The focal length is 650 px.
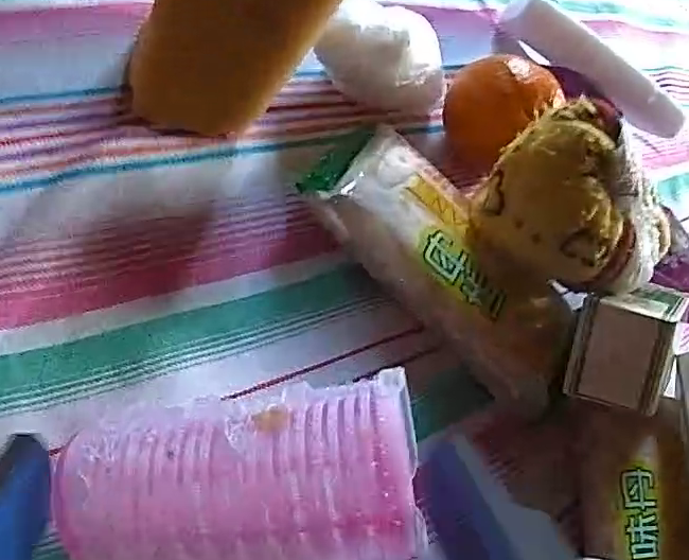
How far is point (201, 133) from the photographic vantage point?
0.20 m

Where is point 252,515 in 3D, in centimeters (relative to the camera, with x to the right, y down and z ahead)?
(-1.4, 3.9, 10.3)

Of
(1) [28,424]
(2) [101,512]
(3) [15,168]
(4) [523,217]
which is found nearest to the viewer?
(2) [101,512]

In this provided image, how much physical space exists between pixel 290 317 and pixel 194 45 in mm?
80

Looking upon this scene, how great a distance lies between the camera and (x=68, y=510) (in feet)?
0.34

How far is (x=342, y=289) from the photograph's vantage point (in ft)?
0.65

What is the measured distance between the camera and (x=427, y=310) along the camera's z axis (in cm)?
19.3

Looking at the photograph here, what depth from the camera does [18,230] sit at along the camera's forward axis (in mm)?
154

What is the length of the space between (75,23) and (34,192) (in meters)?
0.07

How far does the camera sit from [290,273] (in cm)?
19.1

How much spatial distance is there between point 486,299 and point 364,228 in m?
0.04

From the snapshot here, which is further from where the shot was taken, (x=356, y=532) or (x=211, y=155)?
(x=211, y=155)

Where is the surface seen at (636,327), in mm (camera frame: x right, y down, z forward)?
(88, 14, 181)

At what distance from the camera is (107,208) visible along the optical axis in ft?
0.56

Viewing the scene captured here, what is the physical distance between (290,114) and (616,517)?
0.570 ft

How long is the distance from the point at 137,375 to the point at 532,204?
12.0cm

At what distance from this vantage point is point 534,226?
0.19 metres

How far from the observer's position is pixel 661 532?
0.604 ft

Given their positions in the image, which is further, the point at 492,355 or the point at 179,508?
the point at 492,355

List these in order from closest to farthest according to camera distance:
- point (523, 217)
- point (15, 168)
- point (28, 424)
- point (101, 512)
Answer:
point (101, 512) < point (28, 424) < point (15, 168) < point (523, 217)

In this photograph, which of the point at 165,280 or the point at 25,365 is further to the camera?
the point at 165,280

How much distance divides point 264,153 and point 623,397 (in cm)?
13.7

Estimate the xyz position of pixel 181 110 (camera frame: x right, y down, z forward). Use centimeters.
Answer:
(-4.7, -5.0, 18.3)
